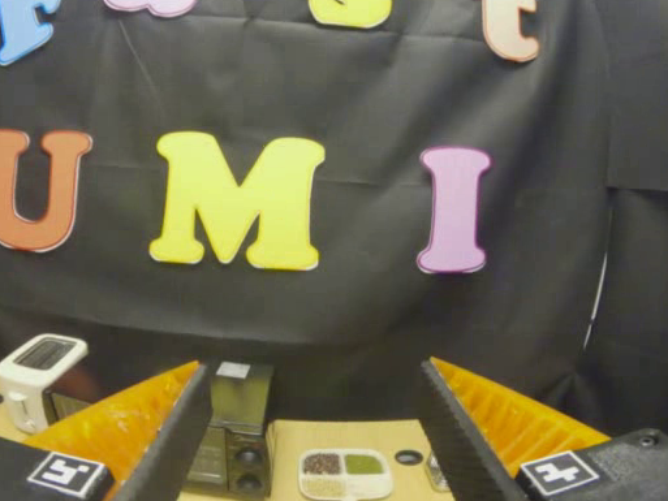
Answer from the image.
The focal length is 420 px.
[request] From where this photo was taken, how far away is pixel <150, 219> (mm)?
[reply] 821mm or so.
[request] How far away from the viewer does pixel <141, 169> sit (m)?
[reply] It's 0.806m away.
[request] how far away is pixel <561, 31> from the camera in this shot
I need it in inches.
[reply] Close to 32.4in.
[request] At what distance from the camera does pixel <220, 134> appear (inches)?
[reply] Roughly 32.5in.
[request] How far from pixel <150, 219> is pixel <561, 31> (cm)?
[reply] Around 113.7cm.
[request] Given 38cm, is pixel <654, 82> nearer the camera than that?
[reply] No.
